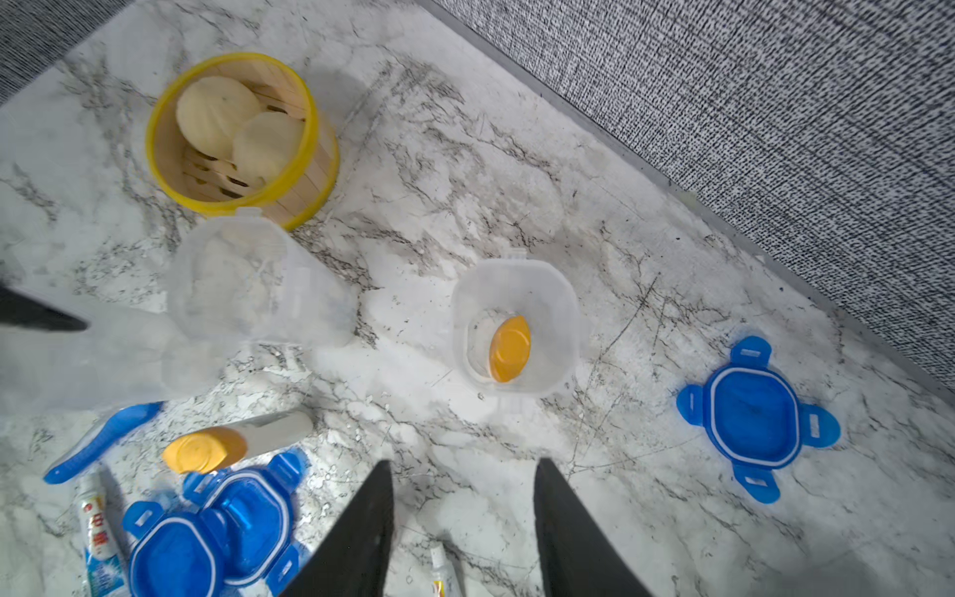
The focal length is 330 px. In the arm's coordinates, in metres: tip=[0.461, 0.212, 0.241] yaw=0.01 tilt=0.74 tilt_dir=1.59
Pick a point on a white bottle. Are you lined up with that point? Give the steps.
White bottle: at (210, 448)
Where the gripper would land if lowered straight down: (467, 417)
Gap right in the image: about -0.157 m
Gap up in the image: about -0.011 m
Image right, in the arm's axes = (cos(yaw), sin(yaw)) = (cos(0.01), sin(0.01)) = (1.000, 0.010)
Image up, in the arm's axes = (-sin(yaw), cos(yaw)) = (-0.010, 1.000)
Move = gap right * image right + gap up * image up = -0.157 * (1.000, 0.010) + (-0.011) * (-0.010, 1.000) = (-0.157, -0.013) m
Target = tip + move = (0.461, 0.212) + (-0.157, -0.013) = (0.304, 0.199) m
Length of the move = sqrt((-0.157)^2 + (-0.013)^2) = 0.158 m
Lined up (within 0.02 m)? 0.158 >= 0.02, so no
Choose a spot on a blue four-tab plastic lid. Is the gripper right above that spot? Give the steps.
Blue four-tab plastic lid: at (761, 426)
Where the gripper would land if lowered straight down: (467, 417)
Gap right in the image: about 0.266 m
Gap up in the image: about -0.005 m
Image right, in the arm's axes = (cos(yaw), sin(yaw)) = (cos(0.01), sin(0.01)) = (1.000, 0.010)
Image up, in the arm's axes = (-sin(yaw), cos(yaw)) = (-0.010, 1.000)
Move = gap right * image right + gap up * image up = 0.266 * (1.000, 0.010) + (-0.005) * (-0.010, 1.000) = (0.266, -0.002) m
Target = tip + move = (0.461, 0.212) + (0.266, -0.002) = (0.727, 0.210) m
Length of the move = sqrt(0.266^2 + (-0.002)^2) = 0.266 m
Lined up (within 0.02 m)? 0.266 >= 0.02, so no
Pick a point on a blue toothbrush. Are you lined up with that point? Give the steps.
Blue toothbrush: at (117, 424)
Where the gripper would land if lowered straight down: (467, 417)
Gap right in the image: about -0.323 m
Gap up in the image: about -0.009 m
Image right, in the arm's axes = (cos(yaw), sin(yaw)) = (cos(0.01), sin(0.01)) = (1.000, 0.010)
Image up, in the arm's axes = (-sin(yaw), cos(yaw)) = (-0.010, 1.000)
Move = gap right * image right + gap up * image up = -0.323 * (1.000, 0.010) + (-0.009) * (-0.010, 1.000) = (-0.323, -0.012) m
Target = tip + move = (0.461, 0.212) + (-0.323, -0.012) = (0.138, 0.200) m
Length of the move = sqrt((-0.323)^2 + (-0.012)^2) = 0.323 m
Lined up (within 0.02 m)? 0.323 >= 0.02, so no
